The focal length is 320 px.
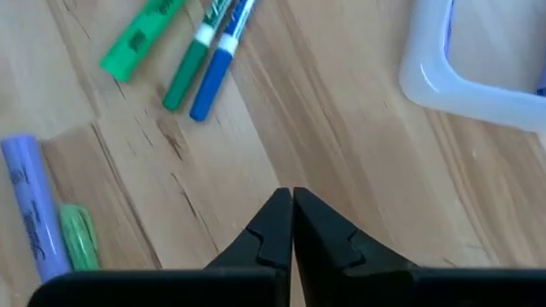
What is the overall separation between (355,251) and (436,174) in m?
0.164

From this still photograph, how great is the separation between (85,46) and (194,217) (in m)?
0.133

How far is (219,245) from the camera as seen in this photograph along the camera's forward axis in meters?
0.199

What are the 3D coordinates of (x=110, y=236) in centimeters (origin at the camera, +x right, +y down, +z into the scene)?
(-10.1, 5.2, 19.8)

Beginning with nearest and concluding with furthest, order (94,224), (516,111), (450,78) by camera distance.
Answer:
(450,78)
(516,111)
(94,224)

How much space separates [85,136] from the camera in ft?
0.663

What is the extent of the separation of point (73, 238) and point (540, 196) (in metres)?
0.287

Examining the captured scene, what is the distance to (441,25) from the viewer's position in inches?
6.61

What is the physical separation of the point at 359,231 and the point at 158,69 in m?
0.178

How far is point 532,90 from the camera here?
210 mm

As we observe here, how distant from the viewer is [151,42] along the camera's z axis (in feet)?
0.648

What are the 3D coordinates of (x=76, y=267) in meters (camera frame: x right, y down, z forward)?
(-0.117, 0.068, 0.189)

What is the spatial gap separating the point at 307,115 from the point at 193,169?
0.080 m

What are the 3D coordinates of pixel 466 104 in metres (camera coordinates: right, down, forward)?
(0.105, -0.027, 0.176)

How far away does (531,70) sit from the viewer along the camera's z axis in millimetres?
211

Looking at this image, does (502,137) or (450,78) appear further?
(502,137)

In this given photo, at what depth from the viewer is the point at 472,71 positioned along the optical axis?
0.689ft

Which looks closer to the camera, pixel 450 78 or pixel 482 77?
pixel 450 78

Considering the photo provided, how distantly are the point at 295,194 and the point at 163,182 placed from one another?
0.416 feet

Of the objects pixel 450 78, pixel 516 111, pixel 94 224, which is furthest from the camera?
pixel 94 224

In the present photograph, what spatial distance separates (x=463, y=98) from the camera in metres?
0.162

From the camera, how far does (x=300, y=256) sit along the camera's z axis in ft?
0.289

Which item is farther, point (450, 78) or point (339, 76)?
point (339, 76)
